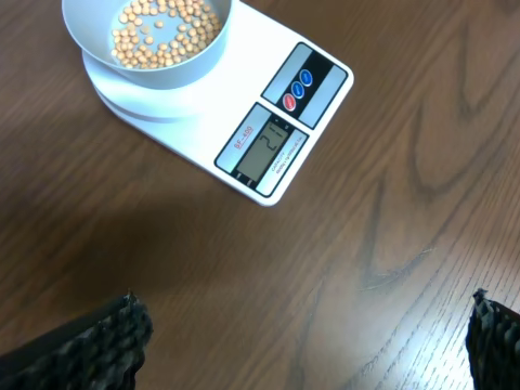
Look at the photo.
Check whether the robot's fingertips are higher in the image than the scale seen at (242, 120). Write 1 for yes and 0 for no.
0
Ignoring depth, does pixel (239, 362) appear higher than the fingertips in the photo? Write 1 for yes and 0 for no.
0
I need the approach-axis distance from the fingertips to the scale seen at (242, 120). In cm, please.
22.8
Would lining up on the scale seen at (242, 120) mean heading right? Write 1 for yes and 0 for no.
0
